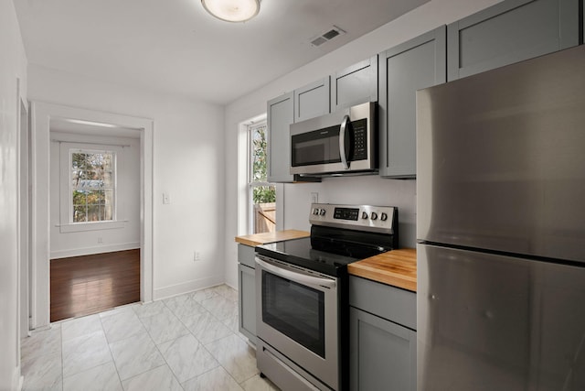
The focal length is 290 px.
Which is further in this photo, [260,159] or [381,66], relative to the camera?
[260,159]

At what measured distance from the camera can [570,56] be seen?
77 centimetres

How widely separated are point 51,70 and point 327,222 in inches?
116

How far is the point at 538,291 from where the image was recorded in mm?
823

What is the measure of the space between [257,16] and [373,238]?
1.67 meters

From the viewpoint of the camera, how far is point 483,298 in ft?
3.02

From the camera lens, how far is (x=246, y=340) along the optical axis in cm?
253

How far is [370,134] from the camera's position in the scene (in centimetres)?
174

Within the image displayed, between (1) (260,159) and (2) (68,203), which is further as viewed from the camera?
(2) (68,203)

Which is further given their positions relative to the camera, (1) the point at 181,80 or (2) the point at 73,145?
(2) the point at 73,145

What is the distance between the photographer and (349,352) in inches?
60.4

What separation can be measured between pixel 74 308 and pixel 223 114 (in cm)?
284

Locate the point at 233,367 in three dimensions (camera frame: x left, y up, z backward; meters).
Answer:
(0.43, -1.26, -2.15)

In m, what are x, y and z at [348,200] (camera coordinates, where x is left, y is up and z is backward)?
(-0.44, -0.04, -2.32)

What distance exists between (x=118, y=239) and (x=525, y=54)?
6774 millimetres

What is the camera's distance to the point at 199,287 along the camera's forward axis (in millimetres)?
3764

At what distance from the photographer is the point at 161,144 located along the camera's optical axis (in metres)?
3.46

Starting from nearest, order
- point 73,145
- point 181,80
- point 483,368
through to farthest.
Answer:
point 483,368 → point 181,80 → point 73,145

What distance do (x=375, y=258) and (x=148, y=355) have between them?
194 centimetres

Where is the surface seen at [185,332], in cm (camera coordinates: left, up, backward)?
(97, -124, -265)

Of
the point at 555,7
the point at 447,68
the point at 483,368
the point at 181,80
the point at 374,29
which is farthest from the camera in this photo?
the point at 181,80

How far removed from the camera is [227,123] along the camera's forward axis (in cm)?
394

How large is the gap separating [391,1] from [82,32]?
85.2 inches
